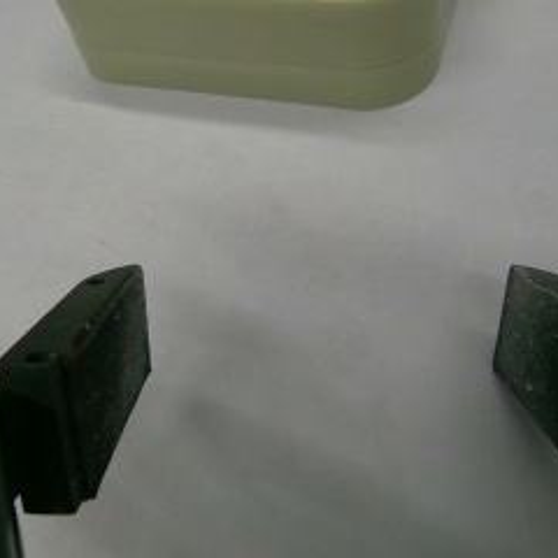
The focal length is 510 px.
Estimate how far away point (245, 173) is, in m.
0.142
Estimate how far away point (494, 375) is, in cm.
10.3
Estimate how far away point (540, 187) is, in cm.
12.4
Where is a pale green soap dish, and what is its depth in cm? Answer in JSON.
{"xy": [338, 52], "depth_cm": 13.3}
